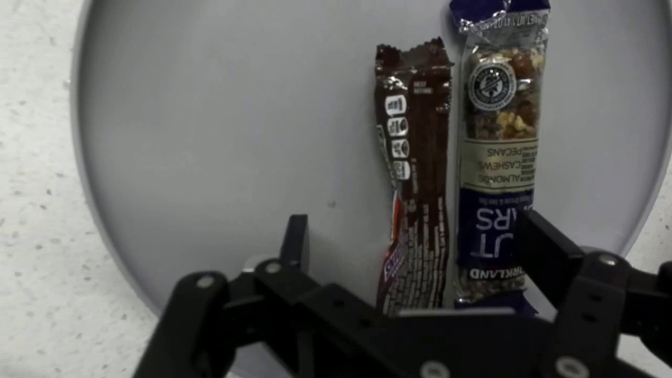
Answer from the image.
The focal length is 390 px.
**Give me the depth of pixel (220, 261). Give it in inches. Round it. Tell me briefly.**
7 inches.

**Check which of pixel (598, 357) and pixel (489, 168) is farther from the camera. Answer in a sentence.**
Pixel (489, 168) is further away.

**Which one is less deep in the scene, pixel (538, 355) or pixel (382, 17)? Answer in a sentence.**
That's pixel (538, 355).

**Distance of pixel (630, 85) from the lens? Give it in inches. Round it. Answer in a sentence.**
It's about 8 inches away.

**Report the depth value at pixel (391, 109). Give it in inches. Round it. Answer in a sentence.**
I'd say 6 inches.

**distance pixel (630, 85) and pixel (598, 357)
Give it in inches. Round it. Answer in a sentence.**
I'd say 7 inches.

